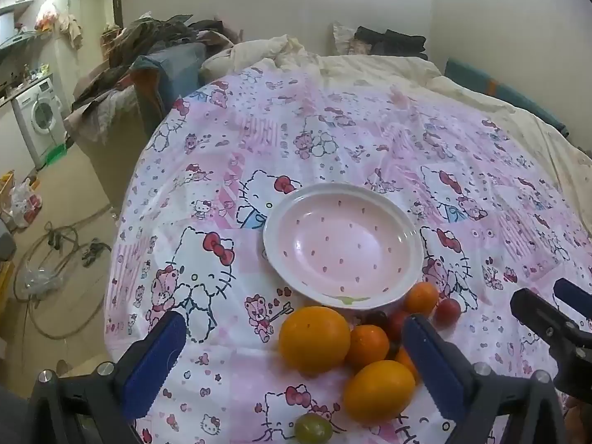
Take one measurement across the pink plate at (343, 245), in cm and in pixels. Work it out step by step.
Physical size: about 19.8 cm
Edges: (263, 227), (422, 265)
Size in the image = sqrt((422 - 263)^2 + (265 - 227)^2) = 163 px
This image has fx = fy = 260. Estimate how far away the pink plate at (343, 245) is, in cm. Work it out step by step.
Distance = focal length * physical size / size in the image = 260 * 19.8 / 163 = 31.6 cm
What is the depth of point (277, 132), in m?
0.489
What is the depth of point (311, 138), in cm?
46.5
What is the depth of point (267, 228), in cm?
30.7
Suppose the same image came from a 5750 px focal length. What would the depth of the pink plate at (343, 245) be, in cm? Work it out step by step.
Distance = focal length * physical size / size in the image = 5750 * 19.8 / 163 = 698.5 cm
